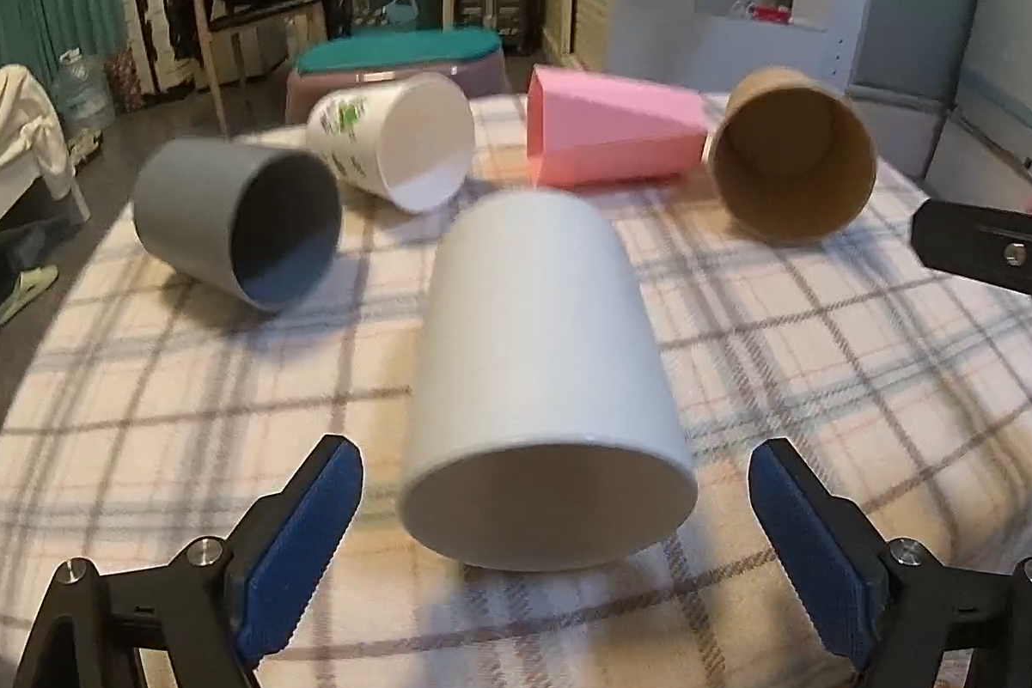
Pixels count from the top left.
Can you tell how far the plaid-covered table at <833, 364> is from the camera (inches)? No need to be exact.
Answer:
8 in.
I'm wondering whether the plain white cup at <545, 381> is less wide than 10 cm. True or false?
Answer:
True.
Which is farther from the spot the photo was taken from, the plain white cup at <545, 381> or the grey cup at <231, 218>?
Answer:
The grey cup.
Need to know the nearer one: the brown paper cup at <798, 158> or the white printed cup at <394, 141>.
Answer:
The white printed cup.
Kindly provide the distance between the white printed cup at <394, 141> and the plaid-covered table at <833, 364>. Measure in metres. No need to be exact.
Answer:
0.22 m.
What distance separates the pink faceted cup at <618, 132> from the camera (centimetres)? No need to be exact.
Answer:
27 cm.
